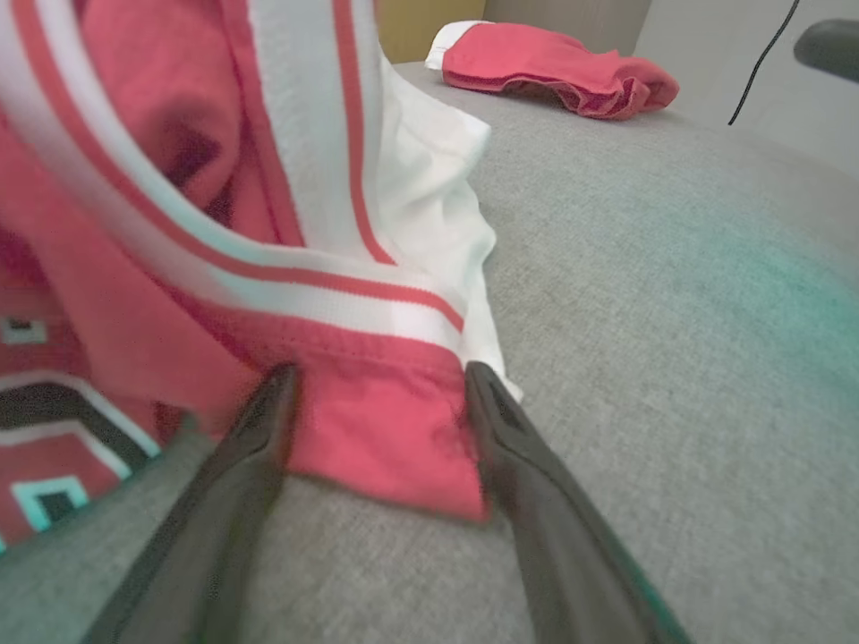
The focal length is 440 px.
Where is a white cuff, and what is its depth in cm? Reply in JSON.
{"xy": [455, 32], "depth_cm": 33.5}
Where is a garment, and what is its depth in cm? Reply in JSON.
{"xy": [491, 56], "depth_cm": 32.1}
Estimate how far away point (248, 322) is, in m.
0.089
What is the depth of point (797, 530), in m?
0.098
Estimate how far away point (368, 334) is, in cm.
9.4
